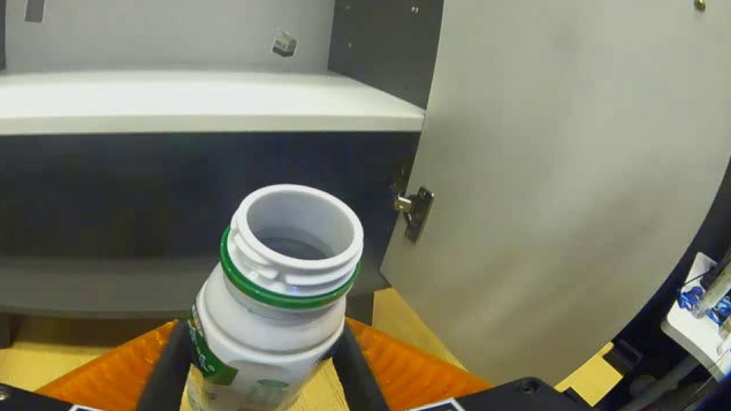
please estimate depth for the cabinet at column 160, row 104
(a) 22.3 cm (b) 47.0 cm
a
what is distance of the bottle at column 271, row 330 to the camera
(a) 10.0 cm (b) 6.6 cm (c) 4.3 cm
a
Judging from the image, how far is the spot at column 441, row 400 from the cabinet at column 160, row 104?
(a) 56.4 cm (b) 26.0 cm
b
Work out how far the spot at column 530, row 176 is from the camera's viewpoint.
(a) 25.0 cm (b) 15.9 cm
a
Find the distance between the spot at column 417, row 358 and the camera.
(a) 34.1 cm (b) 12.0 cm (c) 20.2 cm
b
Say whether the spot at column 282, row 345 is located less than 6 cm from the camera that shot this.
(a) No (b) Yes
a
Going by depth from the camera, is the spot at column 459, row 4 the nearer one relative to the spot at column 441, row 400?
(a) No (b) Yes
a
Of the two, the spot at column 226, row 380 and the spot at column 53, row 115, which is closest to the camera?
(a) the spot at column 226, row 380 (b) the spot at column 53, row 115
a
